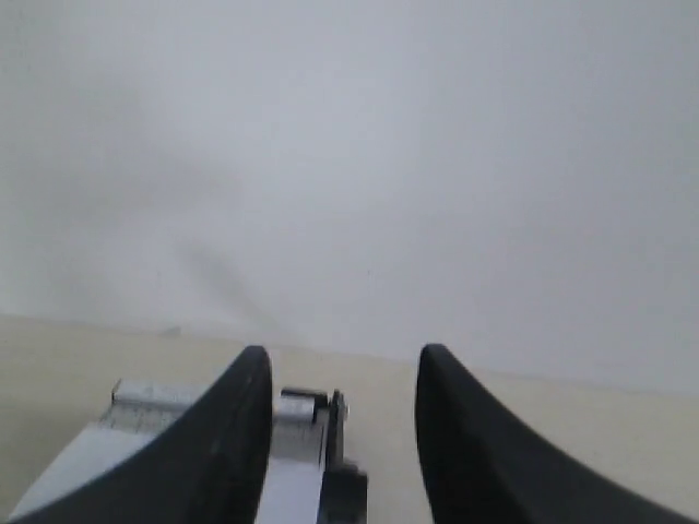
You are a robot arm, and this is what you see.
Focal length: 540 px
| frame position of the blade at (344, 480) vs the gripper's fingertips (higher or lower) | lower |
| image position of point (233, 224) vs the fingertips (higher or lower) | higher |
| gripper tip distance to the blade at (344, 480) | 5.1 inches |
